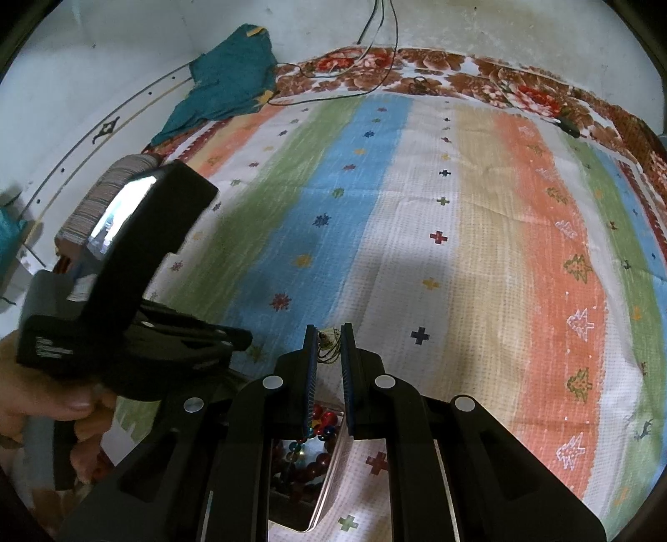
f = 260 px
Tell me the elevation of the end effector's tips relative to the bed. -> 9.4 centimetres
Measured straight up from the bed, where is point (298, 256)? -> 0.0 centimetres
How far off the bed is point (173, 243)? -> 16.4 centimetres
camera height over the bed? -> 22.0 centimetres
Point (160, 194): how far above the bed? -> 18.2 centimetres
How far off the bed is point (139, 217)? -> 18.3 centimetres
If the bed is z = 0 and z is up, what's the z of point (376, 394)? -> 13.5 centimetres
